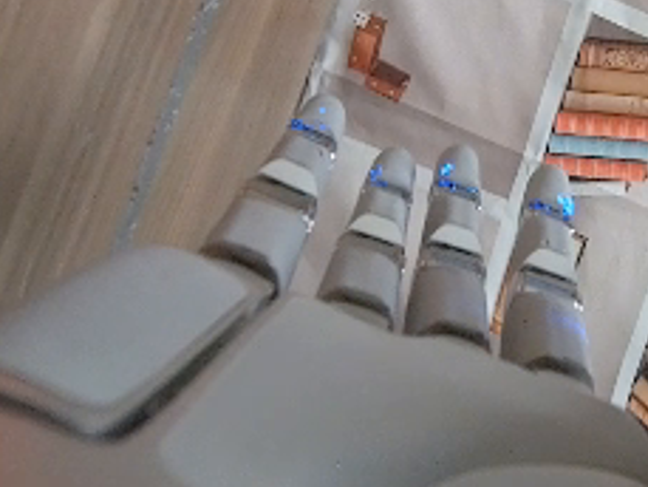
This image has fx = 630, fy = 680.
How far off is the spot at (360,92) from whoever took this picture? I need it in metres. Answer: 0.549
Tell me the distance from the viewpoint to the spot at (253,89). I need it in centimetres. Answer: 40.8
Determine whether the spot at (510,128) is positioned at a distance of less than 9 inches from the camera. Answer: No
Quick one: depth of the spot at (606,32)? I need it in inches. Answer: 19.9
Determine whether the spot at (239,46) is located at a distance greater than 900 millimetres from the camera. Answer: No
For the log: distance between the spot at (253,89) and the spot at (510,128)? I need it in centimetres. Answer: 24.2
